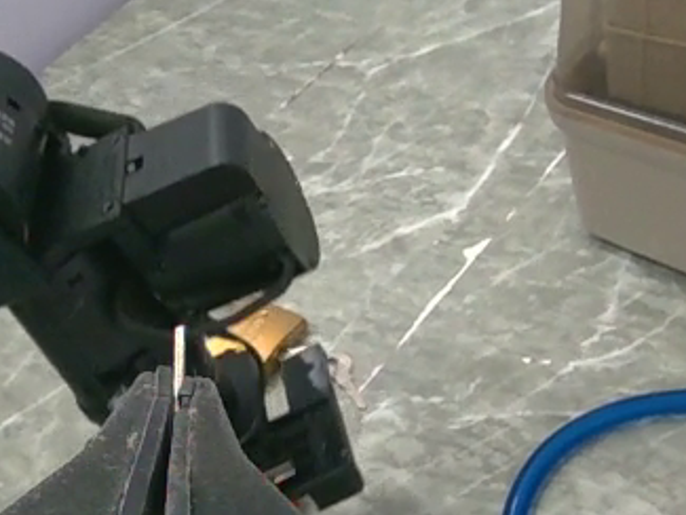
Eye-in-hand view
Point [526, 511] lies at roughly 0.468 m from the camera.
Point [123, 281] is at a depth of 0.324 m.
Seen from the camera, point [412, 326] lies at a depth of 0.570 m.
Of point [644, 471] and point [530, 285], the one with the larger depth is point [530, 285].
